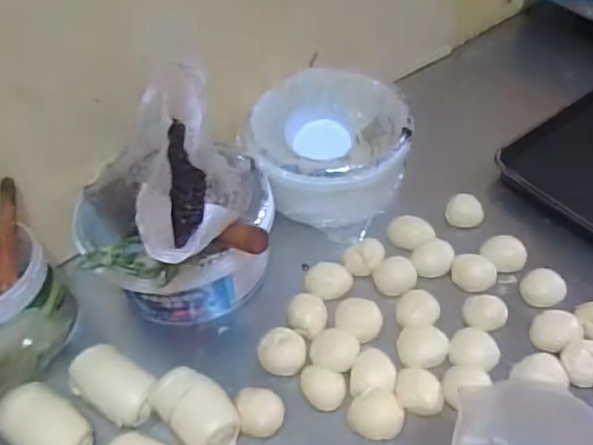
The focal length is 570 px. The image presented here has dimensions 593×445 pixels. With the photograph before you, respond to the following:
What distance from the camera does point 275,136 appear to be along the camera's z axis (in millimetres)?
761

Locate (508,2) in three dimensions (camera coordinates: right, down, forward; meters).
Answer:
(0.382, -0.395, 1.003)

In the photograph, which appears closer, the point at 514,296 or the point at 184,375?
the point at 184,375

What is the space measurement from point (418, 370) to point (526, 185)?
0.995 feet

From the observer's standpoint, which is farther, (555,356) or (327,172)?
(327,172)

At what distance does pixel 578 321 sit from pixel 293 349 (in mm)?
304

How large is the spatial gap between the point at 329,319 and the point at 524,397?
21.9 cm

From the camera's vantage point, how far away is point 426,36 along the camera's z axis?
913 mm

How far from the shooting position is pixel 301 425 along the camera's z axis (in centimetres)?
55.1

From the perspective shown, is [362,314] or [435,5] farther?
[435,5]

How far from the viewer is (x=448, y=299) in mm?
646

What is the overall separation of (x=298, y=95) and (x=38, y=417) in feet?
1.694

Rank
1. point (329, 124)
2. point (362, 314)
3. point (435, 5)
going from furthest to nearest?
point (435, 5) → point (329, 124) → point (362, 314)

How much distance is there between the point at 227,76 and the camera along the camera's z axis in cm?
70.7

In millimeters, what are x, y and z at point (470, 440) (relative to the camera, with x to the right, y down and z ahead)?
(157, 197, 493)

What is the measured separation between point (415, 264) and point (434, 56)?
1.442 feet

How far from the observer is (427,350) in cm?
58.2

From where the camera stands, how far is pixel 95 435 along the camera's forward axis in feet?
1.857

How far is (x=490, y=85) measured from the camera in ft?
2.931

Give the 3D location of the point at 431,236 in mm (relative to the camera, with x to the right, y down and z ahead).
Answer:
(168, 18, 693)

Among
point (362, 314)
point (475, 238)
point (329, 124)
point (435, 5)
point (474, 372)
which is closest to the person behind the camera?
point (474, 372)

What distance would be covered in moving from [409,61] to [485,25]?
8.03 inches

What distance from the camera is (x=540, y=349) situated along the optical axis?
1.893 ft
